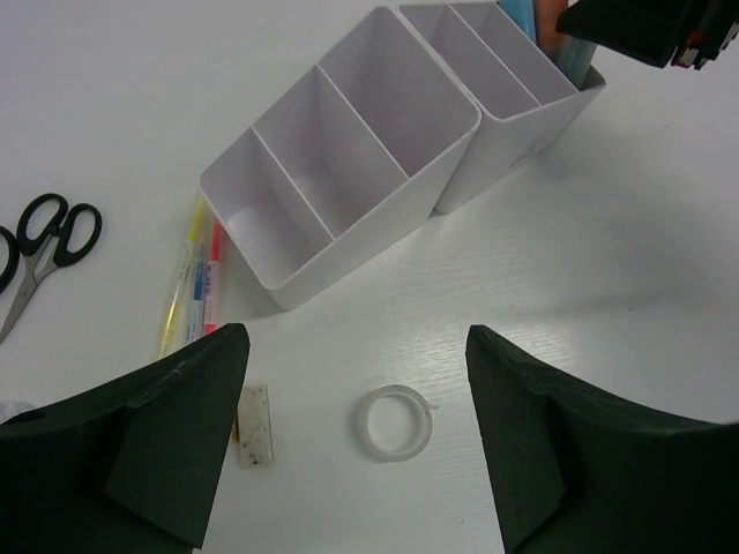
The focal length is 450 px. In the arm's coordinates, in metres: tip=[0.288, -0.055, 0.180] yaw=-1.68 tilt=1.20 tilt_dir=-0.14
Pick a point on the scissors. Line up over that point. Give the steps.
Scissors: at (60, 227)
Going straight down, the gripper lands at: (346, 384)
Offset right in the picture ~ -0.218 m
Offset up in the picture ~ 0.113 m
Picture right, in the arm's axes = (cos(yaw), sin(yaw)) = (cos(-1.68), sin(-1.68)) = (-0.109, -0.994)
Picture up, in the arm's axes = (-sin(yaw), cos(yaw)) = (0.994, -0.109)
Move = offset right * picture right + offset up * picture up = -0.218 * (-0.109, -0.994) + 0.113 * (0.994, -0.109) = (0.136, 0.204) m
Target = tip + move = (0.288, -0.055) + (0.136, 0.204) = (0.424, 0.149) m
Distance to move = sqrt(0.136**2 + 0.204**2) = 0.245 m
Lined up already (within 0.02 m)? 0.245 >= 0.02, so no
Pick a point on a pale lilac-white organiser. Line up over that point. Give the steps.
Pale lilac-white organiser: at (434, 98)
Going straight down, the gripper lands at: (346, 384)
Offset right in the picture ~ 0.046 m
Offset up in the picture ~ 0.149 m
Picture right, in the arm's axes = (cos(yaw), sin(yaw)) = (cos(-1.68), sin(-1.68)) = (-0.109, -0.994)
Picture up, in the arm's axes = (-sin(yaw), cos(yaw)) = (0.994, -0.109)
Move = offset right * picture right + offset up * picture up = 0.046 * (-0.109, -0.994) + 0.149 * (0.994, -0.109) = (0.143, -0.062) m
Target = tip + move = (0.288, -0.055) + (0.143, -0.062) = (0.431, -0.117) m
Distance to move = sqrt(0.143**2 + (-0.062)**2) = 0.156 m
Lined up already (within 0.02 m)? 0.156 >= 0.02, so no
